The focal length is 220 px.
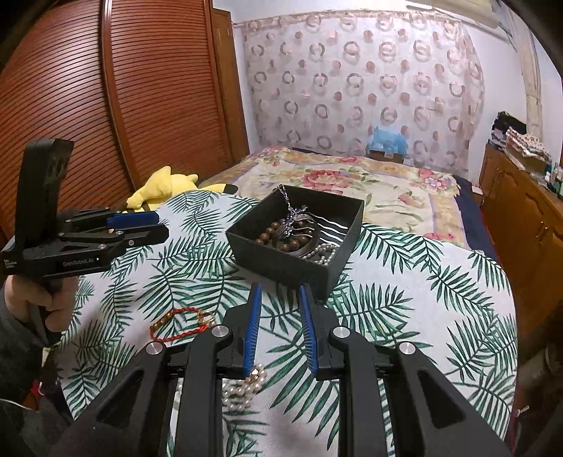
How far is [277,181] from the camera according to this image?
44.69 inches

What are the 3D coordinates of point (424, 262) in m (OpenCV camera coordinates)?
(0.191, 0.033, 0.242)

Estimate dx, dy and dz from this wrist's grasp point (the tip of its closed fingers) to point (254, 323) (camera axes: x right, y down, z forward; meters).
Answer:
(-0.012, 0.001, -0.040)

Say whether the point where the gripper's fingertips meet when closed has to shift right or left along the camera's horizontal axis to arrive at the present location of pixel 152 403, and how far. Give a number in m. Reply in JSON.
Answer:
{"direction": "left", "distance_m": 0.039}

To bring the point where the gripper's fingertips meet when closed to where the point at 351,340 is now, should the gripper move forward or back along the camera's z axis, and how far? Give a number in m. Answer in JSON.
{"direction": "back", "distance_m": 0.059}

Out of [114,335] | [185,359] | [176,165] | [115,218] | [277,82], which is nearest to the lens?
[185,359]

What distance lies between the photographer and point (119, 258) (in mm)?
326

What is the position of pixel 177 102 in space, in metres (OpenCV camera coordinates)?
(-0.548, -0.719, 0.900)

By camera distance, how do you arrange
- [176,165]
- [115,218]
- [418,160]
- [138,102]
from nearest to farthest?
[115,218] → [138,102] → [176,165] → [418,160]

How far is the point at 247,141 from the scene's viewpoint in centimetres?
231.2

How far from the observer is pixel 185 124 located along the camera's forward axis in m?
1.003

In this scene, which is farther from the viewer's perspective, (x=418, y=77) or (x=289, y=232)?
(x=418, y=77)

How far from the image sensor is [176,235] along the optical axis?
0.355m

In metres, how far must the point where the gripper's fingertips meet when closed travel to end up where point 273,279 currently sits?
0.124

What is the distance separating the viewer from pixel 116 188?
78.2 centimetres

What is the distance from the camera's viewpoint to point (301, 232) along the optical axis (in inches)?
11.57

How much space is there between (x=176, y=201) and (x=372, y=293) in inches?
17.39

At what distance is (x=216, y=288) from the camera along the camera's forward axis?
0.841ft

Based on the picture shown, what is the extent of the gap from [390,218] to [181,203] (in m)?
0.731

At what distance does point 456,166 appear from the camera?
1.381 metres

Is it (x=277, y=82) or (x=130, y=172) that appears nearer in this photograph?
(x=130, y=172)

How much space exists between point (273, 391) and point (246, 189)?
97.2 cm

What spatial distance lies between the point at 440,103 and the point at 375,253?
1905mm

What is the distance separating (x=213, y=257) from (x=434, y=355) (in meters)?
0.303

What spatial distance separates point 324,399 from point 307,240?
0.635ft

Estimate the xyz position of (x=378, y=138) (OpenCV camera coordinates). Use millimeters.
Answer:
(874, -880, 1651)

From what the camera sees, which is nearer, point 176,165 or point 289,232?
point 289,232
